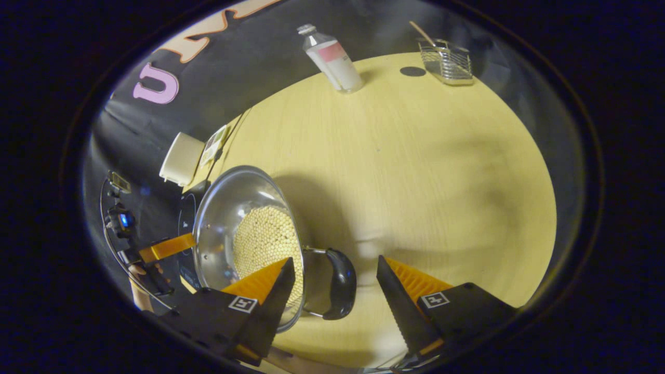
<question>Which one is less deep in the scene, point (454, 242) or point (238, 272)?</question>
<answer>point (454, 242)</answer>
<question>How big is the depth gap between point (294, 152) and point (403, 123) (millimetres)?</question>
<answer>73</answer>
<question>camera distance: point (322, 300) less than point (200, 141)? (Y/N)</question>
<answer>Y</answer>
